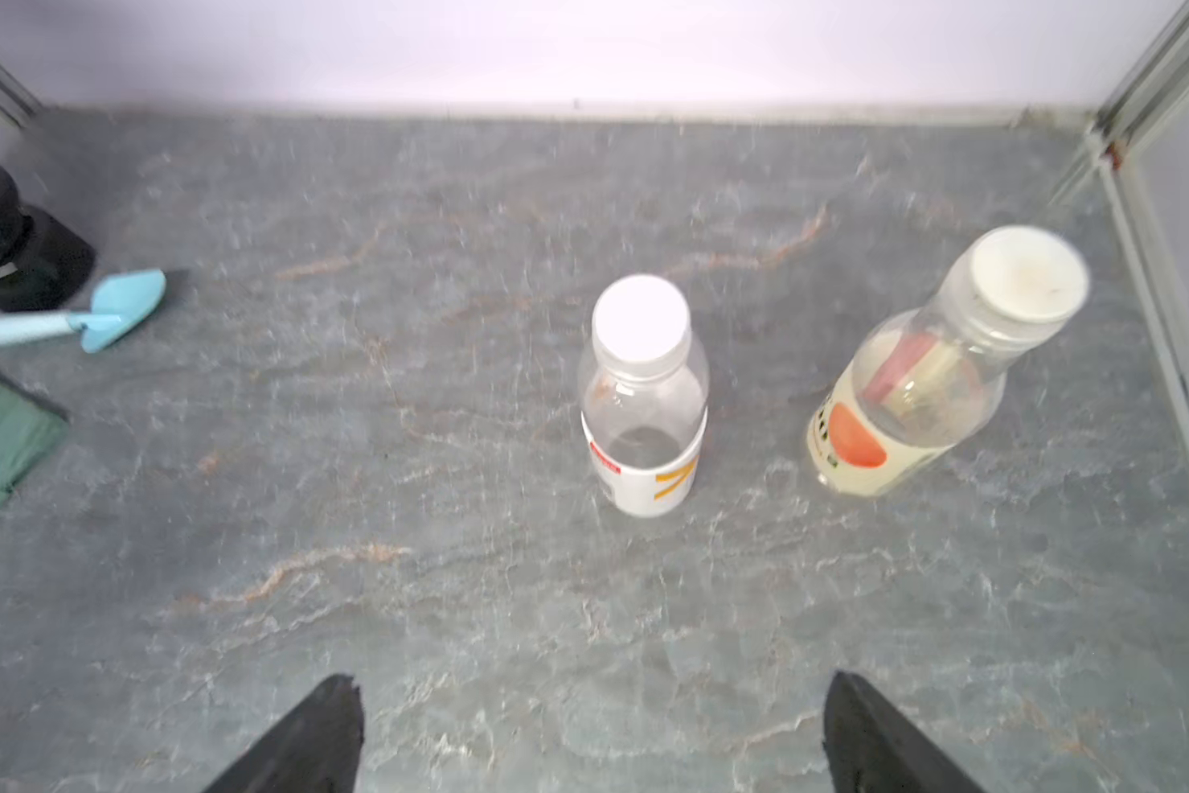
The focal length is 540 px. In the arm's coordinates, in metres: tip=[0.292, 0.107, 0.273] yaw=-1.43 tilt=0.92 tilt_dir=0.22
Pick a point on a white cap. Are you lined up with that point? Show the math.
White cap: at (1031, 273)
Where the gripper would land if lowered vertically: (633, 694)
Offset right in the image ≈ 0.152 m
Offset up in the image ≈ 0.130 m
Image right, in the arm's axes = (cos(yaw), sin(yaw)) = (cos(-1.43), sin(-1.43)) = (0.140, -0.990)
Image up, in the arm's axes = (-sin(yaw), cos(yaw)) = (0.990, 0.140)
Move = offset right · image right + offset up · image up = 0.152 · (0.140, -0.990) + 0.130 · (0.990, 0.140) = (0.150, -0.132) m
New position = tip + move = (0.292, 0.107) + (0.150, -0.132) = (0.442, -0.025) m
Distance to move = √(0.150² + (-0.132)²) = 0.200 m
Lined up (within 0.02 m)? 0.200 ≥ 0.02, so no
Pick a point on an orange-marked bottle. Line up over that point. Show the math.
Orange-marked bottle: at (899, 403)
Where the gripper would land if lowered vertically: (633, 694)
Offset right in the image ≈ 0.132 m
Offset up in the image ≈ 0.118 m
Image right, in the arm's axes = (cos(yaw), sin(yaw)) = (cos(-1.43), sin(-1.43)) = (0.140, -0.990)
Image up, in the arm's axes = (-sin(yaw), cos(yaw)) = (0.990, 0.140)
Move = offset right · image right + offset up · image up = 0.132 · (0.140, -0.990) + 0.118 · (0.990, 0.140) = (0.135, -0.114) m
New position = tip + move = (0.292, 0.107) + (0.135, -0.114) = (0.427, -0.007) m
Distance to move = √(0.135² + (-0.114)²) = 0.177 m
Lined up before moving (within 0.02 m)? 0.177 ≥ 0.02, so no
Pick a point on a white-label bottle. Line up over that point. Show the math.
White-label bottle: at (644, 427)
Where the gripper would land if lowered vertically: (633, 694)
Offset right in the image ≈ 0.012 m
Offset up in the image ≈ 0.103 m
Image right, in the arm's axes = (cos(yaw), sin(yaw)) = (cos(-1.43), sin(-1.43)) = (0.140, -0.990)
Image up, in the arm's axes = (-sin(yaw), cos(yaw)) = (0.990, 0.140)
Move = offset right · image right + offset up · image up = 0.012 · (0.140, -0.990) + 0.103 · (0.990, 0.140) = (0.104, 0.003) m
New position = tip + move = (0.292, 0.107) + (0.104, 0.003) = (0.396, 0.110) m
Distance to move = √(0.104² + 0.003²) = 0.104 m
Lined up before moving (within 0.02 m)? 0.104 ≥ 0.02, so no
